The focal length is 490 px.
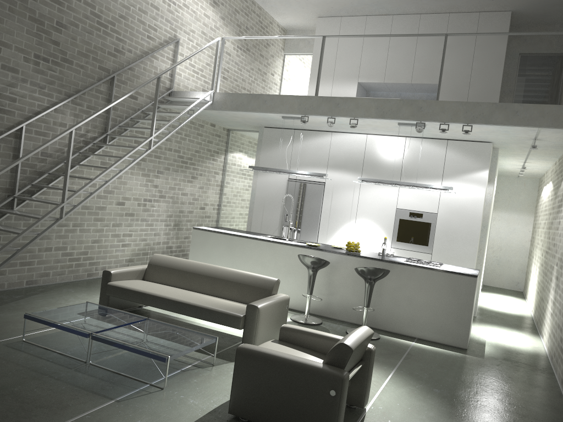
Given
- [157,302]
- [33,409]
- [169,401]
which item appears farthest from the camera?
[157,302]

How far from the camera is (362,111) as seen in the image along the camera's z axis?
24.1ft

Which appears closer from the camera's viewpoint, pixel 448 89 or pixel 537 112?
pixel 537 112

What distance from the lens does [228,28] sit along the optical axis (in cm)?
1024

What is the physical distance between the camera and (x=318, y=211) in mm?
9130

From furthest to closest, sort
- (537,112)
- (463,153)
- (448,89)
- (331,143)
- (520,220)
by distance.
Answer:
1. (520,220)
2. (448,89)
3. (331,143)
4. (463,153)
5. (537,112)

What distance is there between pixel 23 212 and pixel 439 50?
861cm

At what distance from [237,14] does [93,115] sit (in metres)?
5.54

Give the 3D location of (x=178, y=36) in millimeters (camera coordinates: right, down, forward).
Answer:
(-1851, -3151, 8802)

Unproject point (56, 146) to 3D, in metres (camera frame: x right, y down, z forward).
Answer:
(-3.10, -0.88, 6.73)

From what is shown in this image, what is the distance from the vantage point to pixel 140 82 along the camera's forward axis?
26.4 feet

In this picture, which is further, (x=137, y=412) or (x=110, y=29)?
(x=110, y=29)

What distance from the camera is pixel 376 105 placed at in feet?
23.8

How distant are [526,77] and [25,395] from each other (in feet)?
35.6

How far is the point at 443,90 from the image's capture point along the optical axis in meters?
10.4

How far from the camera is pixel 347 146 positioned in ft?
29.4

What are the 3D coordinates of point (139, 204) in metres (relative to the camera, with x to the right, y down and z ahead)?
(-2.45, -0.11, 8.43)

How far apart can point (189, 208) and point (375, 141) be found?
153 inches

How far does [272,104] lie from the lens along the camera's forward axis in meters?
7.95

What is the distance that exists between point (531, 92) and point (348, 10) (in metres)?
4.36

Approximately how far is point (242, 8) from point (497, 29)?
536cm

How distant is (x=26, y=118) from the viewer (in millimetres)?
6245
